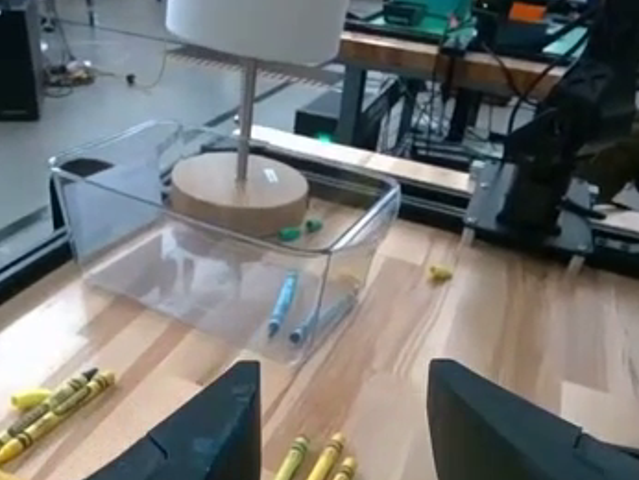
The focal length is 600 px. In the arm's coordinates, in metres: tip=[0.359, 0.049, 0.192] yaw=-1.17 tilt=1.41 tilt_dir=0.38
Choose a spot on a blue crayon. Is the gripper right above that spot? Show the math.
Blue crayon: pixel (281, 305)
Spot straight below the gripper: below the image
Gap right in the image: about -0.006 m
Gap up in the image: about 0.262 m
Image right, in the arm's axes = (cos(yaw), sin(yaw)) = (cos(-1.17), sin(-1.17)) = (0.390, -0.921)
Image up, in the arm's axes = (-sin(yaw), cos(yaw)) = (0.921, 0.390)
Move = gap right * image right + gap up * image up = -0.006 * (0.390, -0.921) + 0.262 * (0.921, 0.390) = (0.239, 0.108) m
Target = tip + move = (0.359, 0.049) + (0.239, 0.108) = (0.598, 0.157) m
Distance to move = sqrt(0.239^2 + 0.108^2) = 0.262 m
Lined up (within 0.02 m)? 0.262 >= 0.02, so no
